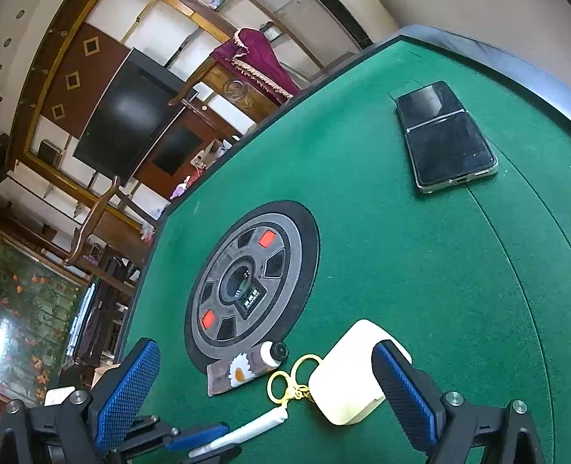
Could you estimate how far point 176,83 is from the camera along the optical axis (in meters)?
1.750

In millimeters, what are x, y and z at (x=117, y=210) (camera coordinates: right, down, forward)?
(-1904, -299, 2616)

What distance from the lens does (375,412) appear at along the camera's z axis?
0.436ft

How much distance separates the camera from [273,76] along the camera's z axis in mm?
1028

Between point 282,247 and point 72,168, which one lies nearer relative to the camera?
point 282,247

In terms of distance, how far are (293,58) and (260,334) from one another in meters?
2.089

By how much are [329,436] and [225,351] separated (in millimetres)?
154

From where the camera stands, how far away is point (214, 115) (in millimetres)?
2112

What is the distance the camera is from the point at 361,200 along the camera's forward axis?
253 millimetres

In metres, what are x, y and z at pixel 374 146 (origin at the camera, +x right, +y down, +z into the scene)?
(0.103, -0.100, 0.284)

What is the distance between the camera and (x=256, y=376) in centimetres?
20.3

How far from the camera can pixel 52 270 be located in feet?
7.760

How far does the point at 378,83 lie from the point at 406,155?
201 mm

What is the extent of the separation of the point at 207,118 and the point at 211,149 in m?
1.145

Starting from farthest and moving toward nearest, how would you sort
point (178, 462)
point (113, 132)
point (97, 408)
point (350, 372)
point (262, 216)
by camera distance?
point (113, 132)
point (262, 216)
point (178, 462)
point (350, 372)
point (97, 408)

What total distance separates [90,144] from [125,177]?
52.4 cm

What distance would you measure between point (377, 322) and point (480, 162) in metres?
0.154

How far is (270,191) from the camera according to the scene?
390 mm

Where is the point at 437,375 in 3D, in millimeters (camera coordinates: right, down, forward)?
(93, 81, 123)

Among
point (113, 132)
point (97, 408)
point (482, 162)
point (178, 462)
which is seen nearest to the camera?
point (97, 408)

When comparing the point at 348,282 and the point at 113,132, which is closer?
the point at 348,282

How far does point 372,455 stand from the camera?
114 mm

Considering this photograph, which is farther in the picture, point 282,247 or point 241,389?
point 282,247
